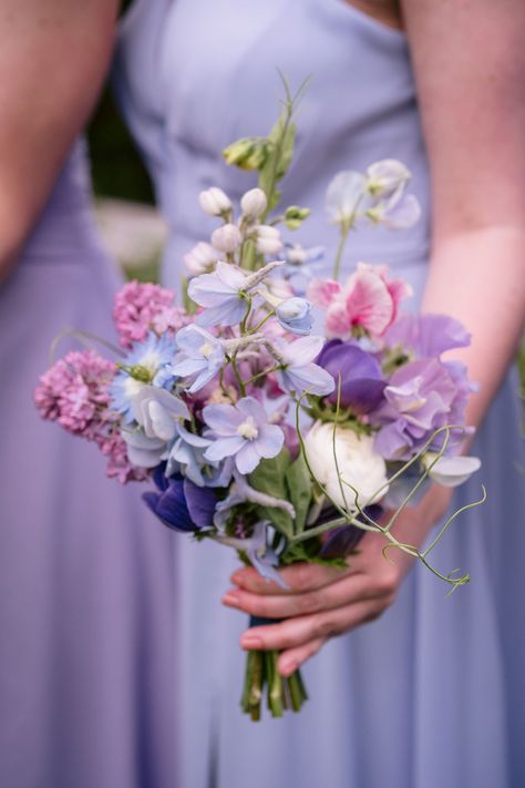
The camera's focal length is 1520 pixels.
true distance the purple flower @ column 421, row 407 to the pink lilac cluster @ column 86, row 407 = 17.8 cm
camera-to-bouquet @ column 278, row 386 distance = 81.6 cm
the purple flower @ column 421, row 407 observed depth = 80.4 cm
camera-to-surface at column 330, row 296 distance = 82.8 cm
